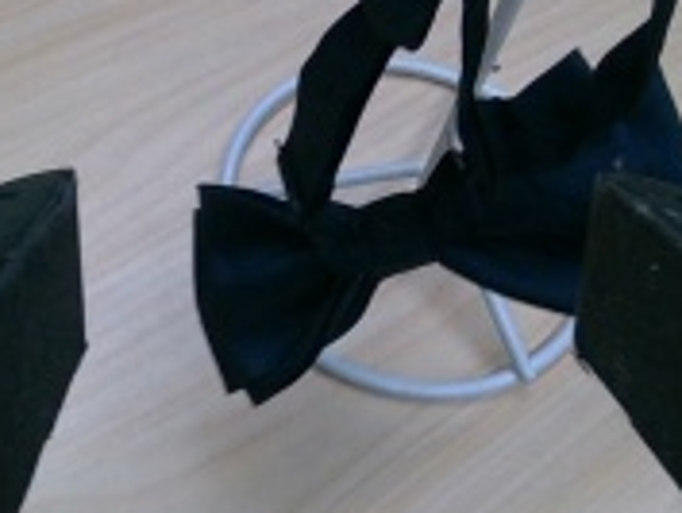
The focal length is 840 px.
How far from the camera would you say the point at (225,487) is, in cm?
24.4 cm.

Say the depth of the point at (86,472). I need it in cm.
23.9 cm.

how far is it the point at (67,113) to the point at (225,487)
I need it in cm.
14.5 cm.

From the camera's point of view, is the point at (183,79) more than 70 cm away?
Nope.

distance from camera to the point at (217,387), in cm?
25.8 cm.

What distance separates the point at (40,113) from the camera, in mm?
293 mm.

